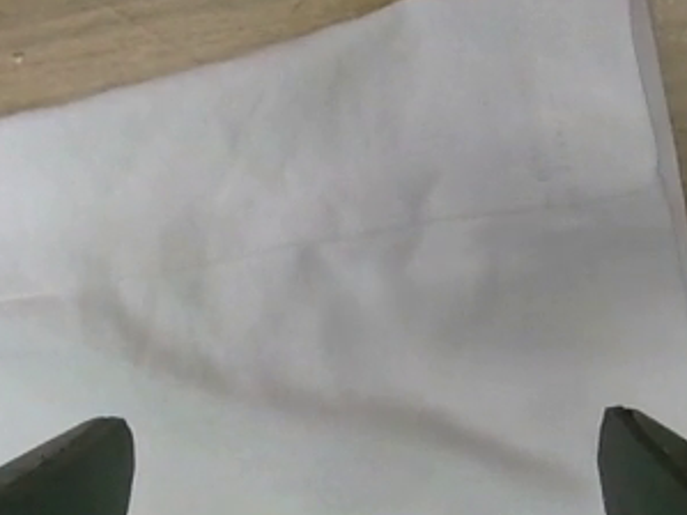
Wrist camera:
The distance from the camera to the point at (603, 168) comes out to 0.204 metres.
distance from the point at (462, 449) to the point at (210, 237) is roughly 0.081 metres
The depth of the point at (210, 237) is 0.225 metres.
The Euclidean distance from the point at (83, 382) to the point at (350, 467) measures 0.073 metres.
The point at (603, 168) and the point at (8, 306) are 0.152 metres apart.
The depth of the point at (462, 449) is 0.224 metres.
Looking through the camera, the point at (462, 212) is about 0.212 metres away.
